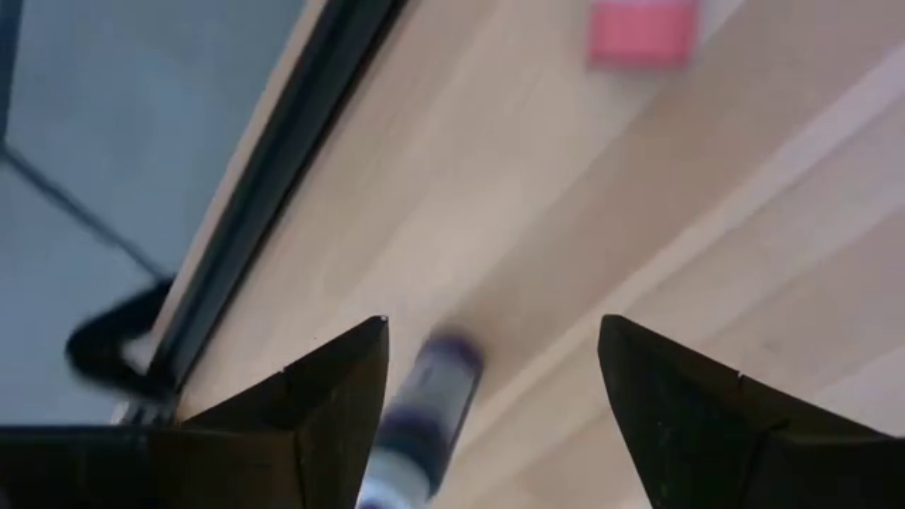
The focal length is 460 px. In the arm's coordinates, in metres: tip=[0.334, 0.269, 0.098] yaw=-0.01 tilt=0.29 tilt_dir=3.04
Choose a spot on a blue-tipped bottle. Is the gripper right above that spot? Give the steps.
Blue-tipped bottle: at (422, 419)
Spot straight below the gripper: (546, 230)
Offset right in the picture ≈ -0.040 m
Offset up in the picture ≈ -0.067 m
Picture right, in the arm's axes = (cos(yaw), sin(yaw)) = (cos(-0.01), sin(-0.01)) = (1.000, -0.010)
Picture up, in the arm's axes = (-sin(yaw), cos(yaw)) = (0.010, 1.000)
Move = offset right × picture right + offset up × picture up = -0.040 × (1.000, -0.010) + (-0.067) × (0.010, 1.000) = (-0.041, -0.067) m
New position = tip + move = (0.334, 0.269) + (-0.041, -0.067) = (0.293, 0.202) m
Length of the move = √((-0.041)² + (-0.067)²) = 0.079 m
Lined up (within 0.02 m)? 0.079 ≥ 0.02, so no
